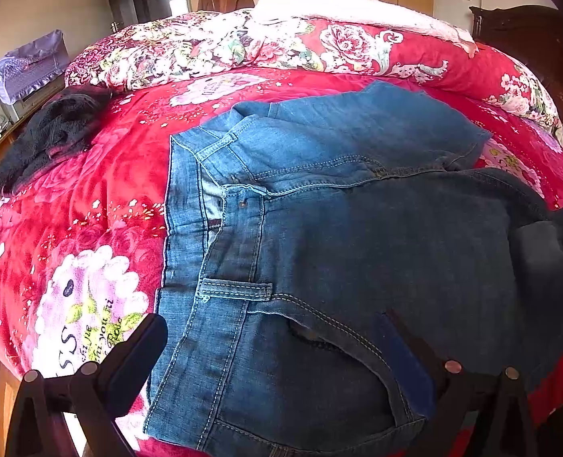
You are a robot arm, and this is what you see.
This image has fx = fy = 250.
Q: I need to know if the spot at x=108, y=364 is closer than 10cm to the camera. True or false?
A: True
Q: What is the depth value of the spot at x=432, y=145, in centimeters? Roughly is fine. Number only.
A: 29
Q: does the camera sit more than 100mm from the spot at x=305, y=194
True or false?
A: True
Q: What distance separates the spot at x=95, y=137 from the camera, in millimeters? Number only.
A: 418
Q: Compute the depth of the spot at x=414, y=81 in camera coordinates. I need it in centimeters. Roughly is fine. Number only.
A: 52
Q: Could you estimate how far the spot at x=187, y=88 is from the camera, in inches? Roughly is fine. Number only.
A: 20
